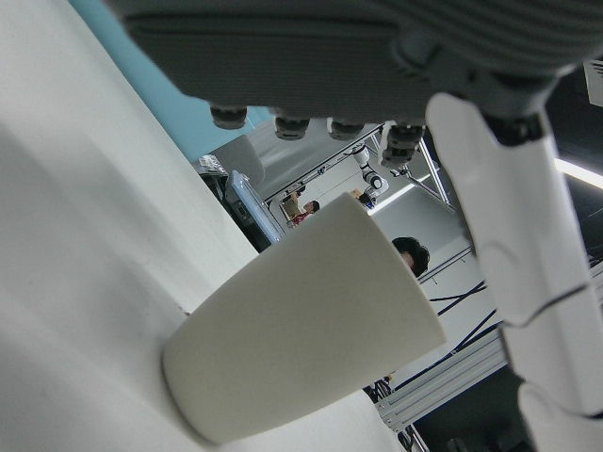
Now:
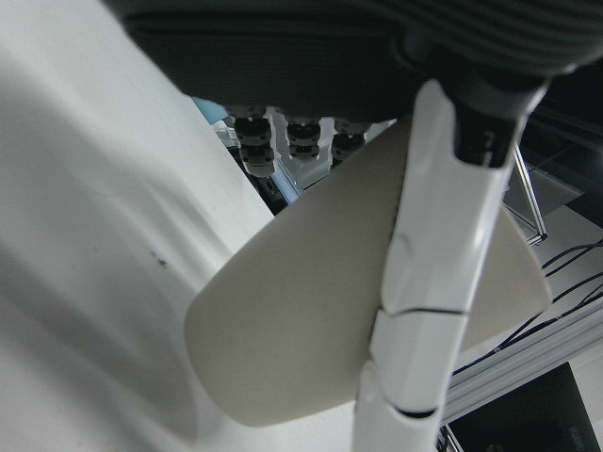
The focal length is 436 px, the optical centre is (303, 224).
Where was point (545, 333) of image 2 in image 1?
[494, 335]
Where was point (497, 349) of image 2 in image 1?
[453, 352]
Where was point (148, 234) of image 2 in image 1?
[172, 290]
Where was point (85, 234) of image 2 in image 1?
[137, 302]
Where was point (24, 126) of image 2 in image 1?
[83, 217]
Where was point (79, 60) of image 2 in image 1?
[97, 136]
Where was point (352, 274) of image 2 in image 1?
[359, 337]
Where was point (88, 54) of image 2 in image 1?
[100, 126]
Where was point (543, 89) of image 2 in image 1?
on the gripper
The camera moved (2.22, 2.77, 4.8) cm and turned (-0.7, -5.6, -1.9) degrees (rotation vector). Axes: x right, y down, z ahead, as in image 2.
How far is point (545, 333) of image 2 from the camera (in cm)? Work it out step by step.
Same point in image 1: (494, 335)
Lens distortion: small
With the camera's turn undone = (494, 335) rotated by (0.7, 5.6, 1.9) degrees = (543, 342)
Parallax in y = 342 − 333 = 9 px, too small to triangulate
Depth by eye ≈ 68.2 cm
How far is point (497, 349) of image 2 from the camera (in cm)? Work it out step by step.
Same point in image 1: (453, 352)
Lens distortion: small
With the camera's turn undone = (453, 352) rotated by (0.7, 5.6, 1.9) degrees = (497, 357)
Parallax in y = 357 − 349 = 8 px, too small to triangulate
Depth by eye ≈ 73.5 cm
